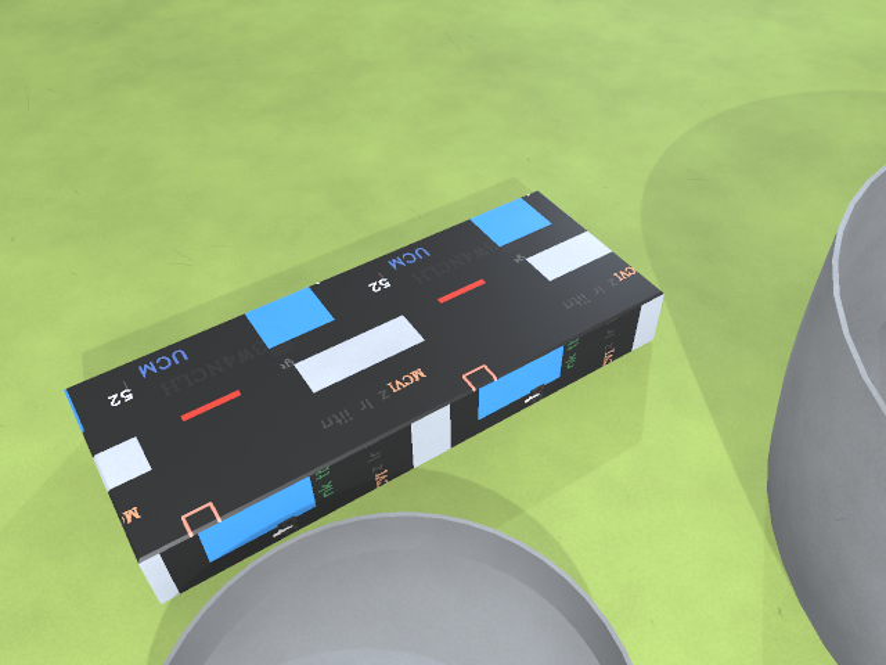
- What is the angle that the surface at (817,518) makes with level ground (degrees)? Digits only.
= 86
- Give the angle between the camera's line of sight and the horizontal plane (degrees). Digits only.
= 46
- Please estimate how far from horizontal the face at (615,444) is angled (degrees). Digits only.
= 0
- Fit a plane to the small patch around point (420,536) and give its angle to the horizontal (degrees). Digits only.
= 82
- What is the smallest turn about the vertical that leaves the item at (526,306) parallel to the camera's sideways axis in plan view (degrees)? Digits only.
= 33
